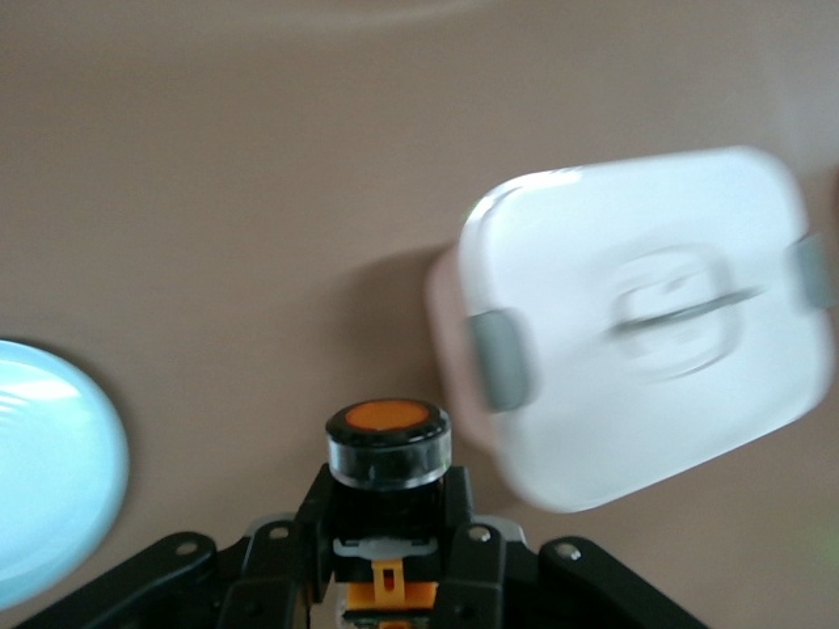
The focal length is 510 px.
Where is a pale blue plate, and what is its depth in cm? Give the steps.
Position in the image: (62, 438)
Opposite edges: (64, 361), (64, 577)
Size in the image = 577 - 361 = 216 px
Physical size ~ 15.3 cm
Distance from the camera = focal length * physical size / size in the image = 510 * 15.3 / 216 = 36.1 cm
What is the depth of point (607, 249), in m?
0.365
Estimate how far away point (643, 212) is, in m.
0.378
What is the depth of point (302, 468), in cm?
43.0
